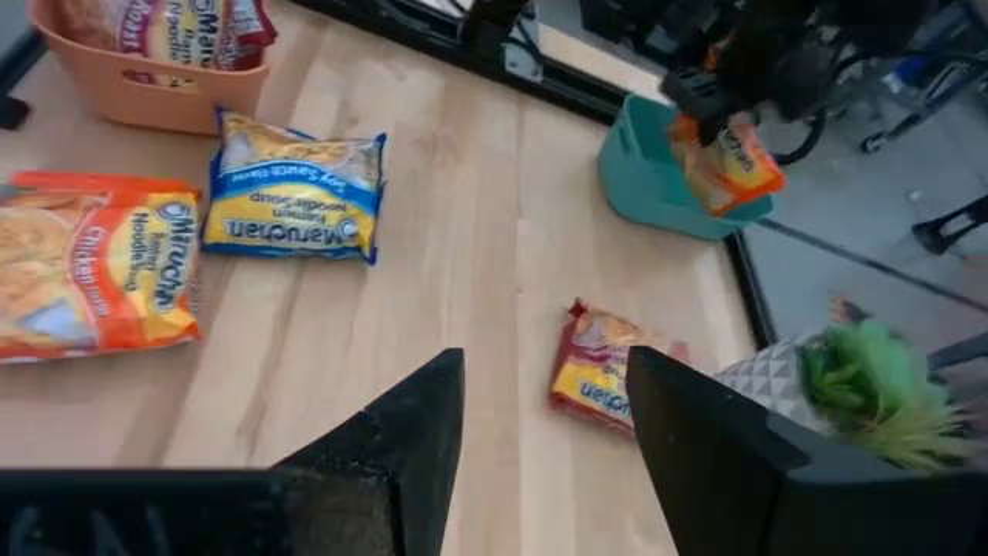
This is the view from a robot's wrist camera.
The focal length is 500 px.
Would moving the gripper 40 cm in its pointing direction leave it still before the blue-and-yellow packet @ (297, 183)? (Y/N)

N.

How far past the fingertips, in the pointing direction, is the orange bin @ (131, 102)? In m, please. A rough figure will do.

Approx. 0.29 m.

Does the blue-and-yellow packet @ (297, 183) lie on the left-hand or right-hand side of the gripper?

Left.

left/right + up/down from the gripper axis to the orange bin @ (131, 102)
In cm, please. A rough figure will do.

Left by 28 cm, up by 5 cm.

